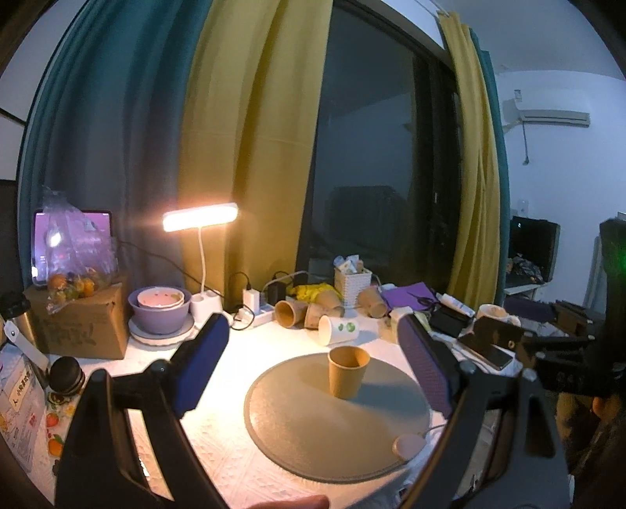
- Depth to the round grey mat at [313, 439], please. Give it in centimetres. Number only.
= 27.0
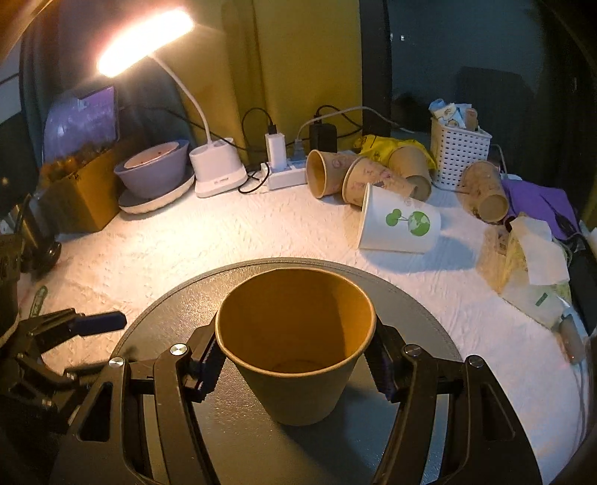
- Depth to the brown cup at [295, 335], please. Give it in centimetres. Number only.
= 13.7
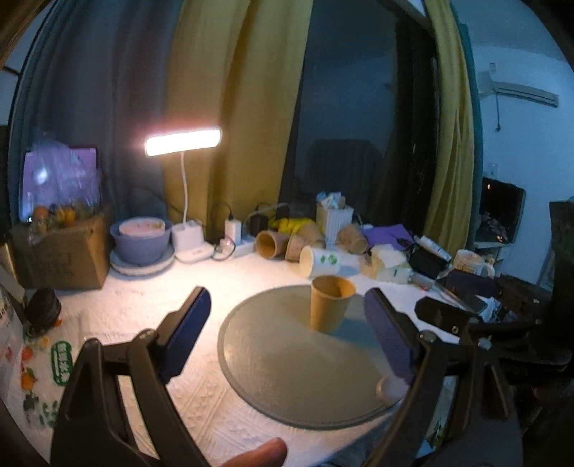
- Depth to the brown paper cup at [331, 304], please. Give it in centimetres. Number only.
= 30.4
